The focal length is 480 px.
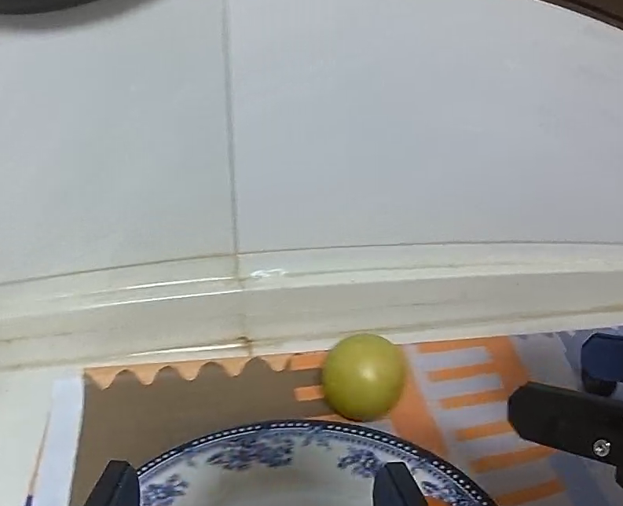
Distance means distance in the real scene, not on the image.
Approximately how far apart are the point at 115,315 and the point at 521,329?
0.299 m

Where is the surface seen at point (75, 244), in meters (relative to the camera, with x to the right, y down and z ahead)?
(-0.147, -0.010, 0.281)

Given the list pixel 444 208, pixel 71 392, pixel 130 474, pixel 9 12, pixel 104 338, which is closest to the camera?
pixel 130 474

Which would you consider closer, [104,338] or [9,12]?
[9,12]

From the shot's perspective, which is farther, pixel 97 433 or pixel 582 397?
pixel 97 433

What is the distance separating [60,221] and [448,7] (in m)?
0.271

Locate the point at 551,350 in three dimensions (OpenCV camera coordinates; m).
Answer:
(0.184, 0.066, 0.330)

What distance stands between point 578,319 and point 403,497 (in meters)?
0.350

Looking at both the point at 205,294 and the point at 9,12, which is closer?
the point at 9,12

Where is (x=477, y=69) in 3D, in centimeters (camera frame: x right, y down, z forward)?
(10.7, -12.1, 28.4)

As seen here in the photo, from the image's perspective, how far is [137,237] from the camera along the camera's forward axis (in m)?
0.290

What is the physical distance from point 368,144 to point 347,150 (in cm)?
1.4

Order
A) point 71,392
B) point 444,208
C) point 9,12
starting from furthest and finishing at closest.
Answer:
point 444,208 → point 71,392 → point 9,12

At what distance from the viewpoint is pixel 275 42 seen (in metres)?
0.253

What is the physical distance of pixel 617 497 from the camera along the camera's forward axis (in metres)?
0.217

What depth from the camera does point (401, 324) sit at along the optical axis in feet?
1.139

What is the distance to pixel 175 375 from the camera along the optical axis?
28.4 centimetres

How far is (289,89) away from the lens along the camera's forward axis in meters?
0.269

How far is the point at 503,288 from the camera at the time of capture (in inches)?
13.95

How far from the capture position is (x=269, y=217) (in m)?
0.305

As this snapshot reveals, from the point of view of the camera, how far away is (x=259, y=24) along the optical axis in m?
0.247

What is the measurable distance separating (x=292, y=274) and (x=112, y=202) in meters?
0.127

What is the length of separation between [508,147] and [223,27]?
0.201m
